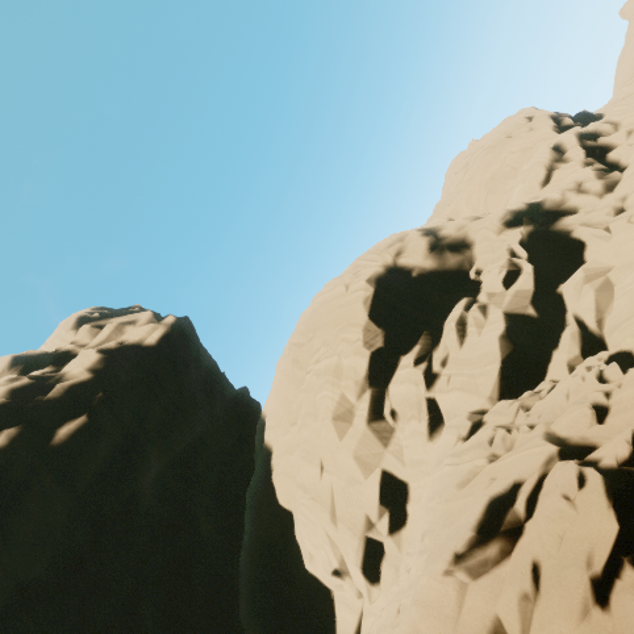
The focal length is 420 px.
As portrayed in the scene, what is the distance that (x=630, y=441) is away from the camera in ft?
28.2

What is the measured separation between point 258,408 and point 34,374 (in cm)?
1688

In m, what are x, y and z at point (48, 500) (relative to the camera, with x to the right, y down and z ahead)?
(-13.58, 9.16, 21.05)

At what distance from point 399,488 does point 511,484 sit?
661 centimetres

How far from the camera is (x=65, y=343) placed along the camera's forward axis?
35206mm

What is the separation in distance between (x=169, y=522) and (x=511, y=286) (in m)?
21.3

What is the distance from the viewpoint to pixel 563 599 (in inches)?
290

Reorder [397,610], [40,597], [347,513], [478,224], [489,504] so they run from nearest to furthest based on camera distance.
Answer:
[489,504] → [397,610] → [347,513] → [40,597] → [478,224]

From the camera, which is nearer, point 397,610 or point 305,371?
point 397,610

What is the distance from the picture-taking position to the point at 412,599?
8.90m

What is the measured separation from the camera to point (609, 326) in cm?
1500

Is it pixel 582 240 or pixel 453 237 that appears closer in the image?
pixel 582 240

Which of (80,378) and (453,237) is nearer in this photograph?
(453,237)

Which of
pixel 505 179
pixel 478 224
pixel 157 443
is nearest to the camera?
pixel 478 224

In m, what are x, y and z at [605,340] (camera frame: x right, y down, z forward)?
(9.59, 0.69, 14.91)

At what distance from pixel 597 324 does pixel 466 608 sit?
1127cm

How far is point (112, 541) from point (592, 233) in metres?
28.0

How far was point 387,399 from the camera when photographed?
16.5 m

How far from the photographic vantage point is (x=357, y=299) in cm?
1909

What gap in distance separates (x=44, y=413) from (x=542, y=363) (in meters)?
26.4

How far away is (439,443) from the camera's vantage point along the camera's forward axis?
44.5 feet

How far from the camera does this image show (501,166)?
36874mm

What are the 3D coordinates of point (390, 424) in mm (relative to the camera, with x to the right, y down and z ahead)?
(2637, 3892, 16186)
